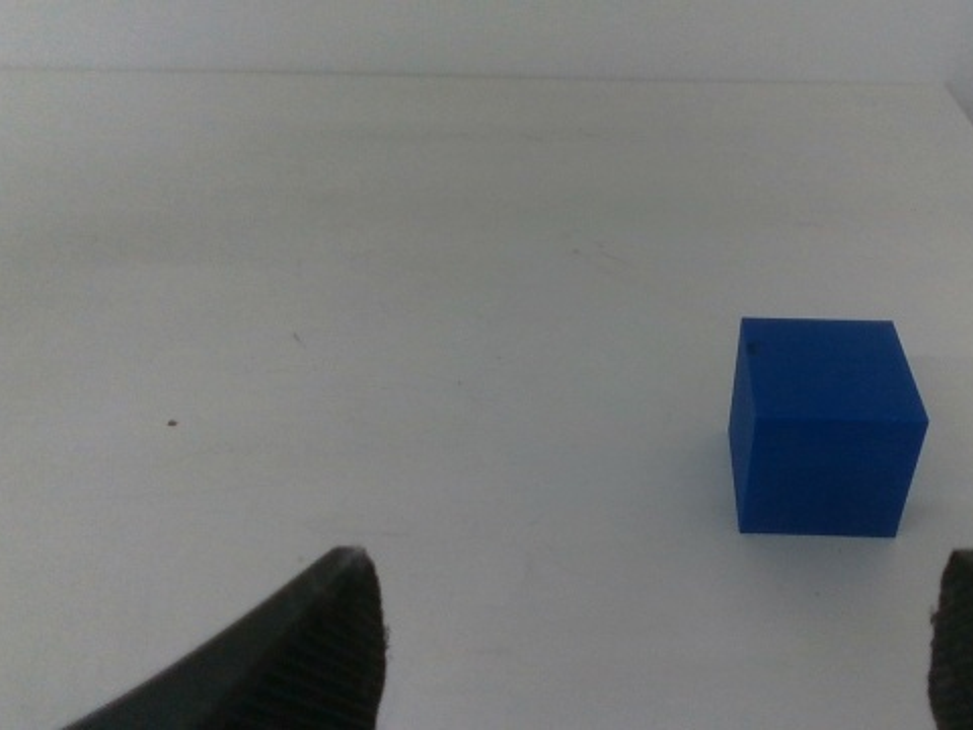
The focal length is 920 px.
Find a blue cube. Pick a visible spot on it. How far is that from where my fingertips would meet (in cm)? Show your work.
Where the fingertips would meet: pixel (666, 607), depth ≈ 11.9 cm
Blue cube: pixel (824, 424), depth ≈ 27.1 cm
Forward = object depth - fingertip depth = 27.1 - 11.9 = 15.2 cm
Right of the fingertips ≈ 5.5 cm
Down from the fingertips ≈ -1.3 cm
Total distance = √(forward² + right² + down²) = √(15.2² + 5.5² + (-1.3)²) = 16.2 cm
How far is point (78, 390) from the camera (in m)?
0.352
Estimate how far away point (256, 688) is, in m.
0.081
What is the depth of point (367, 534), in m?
0.302
